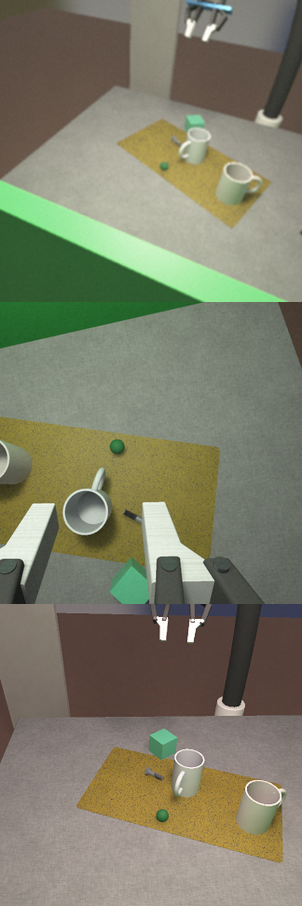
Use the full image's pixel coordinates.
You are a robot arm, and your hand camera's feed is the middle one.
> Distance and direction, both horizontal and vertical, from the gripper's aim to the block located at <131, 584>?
right 2.1 centimeters, then down 27.8 centimeters
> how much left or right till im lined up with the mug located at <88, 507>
left 5.2 centimeters
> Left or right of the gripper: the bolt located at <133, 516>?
right
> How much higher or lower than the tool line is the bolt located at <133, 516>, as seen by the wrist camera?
down 21.9 centimeters
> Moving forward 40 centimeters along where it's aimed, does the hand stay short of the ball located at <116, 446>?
nope
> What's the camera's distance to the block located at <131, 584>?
37.8 centimeters
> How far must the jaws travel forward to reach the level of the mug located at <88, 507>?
27.1 centimeters
